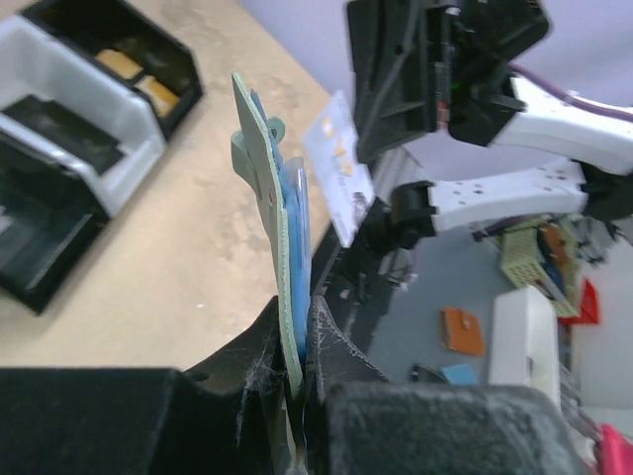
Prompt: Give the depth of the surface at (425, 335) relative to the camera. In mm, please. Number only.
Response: 679

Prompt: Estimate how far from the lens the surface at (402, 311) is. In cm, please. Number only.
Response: 66.7

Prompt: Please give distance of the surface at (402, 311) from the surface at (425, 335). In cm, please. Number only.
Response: 6.6

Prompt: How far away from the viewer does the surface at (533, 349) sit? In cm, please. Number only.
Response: 79.5

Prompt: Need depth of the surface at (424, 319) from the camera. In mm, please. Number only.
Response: 695

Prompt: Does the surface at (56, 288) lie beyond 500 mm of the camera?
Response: no

